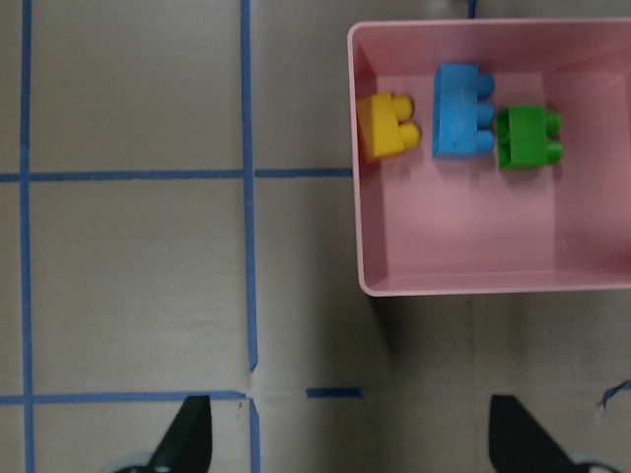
How far in front of the end effector tip, along its axis, is the yellow block? A rough figure will do. Reply in plain English. -> Looking down the gripper's axis, the fingertips are behind the yellow block by 315 millimeters.
Relative to my gripper, is the yellow block on the left or the right? Reply in plain English. -> To center on the yellow block, the arm must translate right.
Per the end effector's camera, does it need to go up or down to point at the yellow block? Reply in plain English. -> Judging by the wrist camera, the tool tip reaches alignment with the yellow block by moving up.
